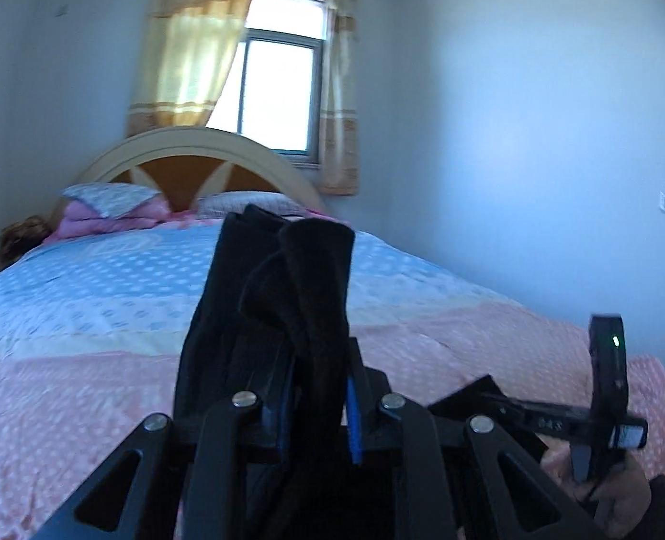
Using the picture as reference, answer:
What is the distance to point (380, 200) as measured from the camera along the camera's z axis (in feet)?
7.275

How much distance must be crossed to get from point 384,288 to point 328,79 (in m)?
1.690

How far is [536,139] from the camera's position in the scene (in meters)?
1.142

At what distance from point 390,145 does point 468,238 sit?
961 mm

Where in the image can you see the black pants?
(276, 306)

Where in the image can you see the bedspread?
(65, 375)

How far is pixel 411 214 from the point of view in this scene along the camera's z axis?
2089mm

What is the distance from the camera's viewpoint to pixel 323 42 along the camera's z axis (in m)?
1.674

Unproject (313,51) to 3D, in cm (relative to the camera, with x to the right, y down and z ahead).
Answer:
(-11.6, -159.3, 170.7)

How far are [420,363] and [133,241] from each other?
3.512ft

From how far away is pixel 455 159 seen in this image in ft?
5.474

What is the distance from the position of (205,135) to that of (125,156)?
52.2 centimetres

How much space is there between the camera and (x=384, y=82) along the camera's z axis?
74.90 inches

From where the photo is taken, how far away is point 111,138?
50.33 inches

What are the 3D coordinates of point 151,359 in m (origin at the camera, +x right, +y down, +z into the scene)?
(-0.269, 0.135, 0.363)

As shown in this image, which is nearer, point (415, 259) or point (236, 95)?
point (415, 259)

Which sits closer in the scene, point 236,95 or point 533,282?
point 533,282

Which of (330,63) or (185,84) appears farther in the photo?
(330,63)

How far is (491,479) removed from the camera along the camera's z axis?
0.046m
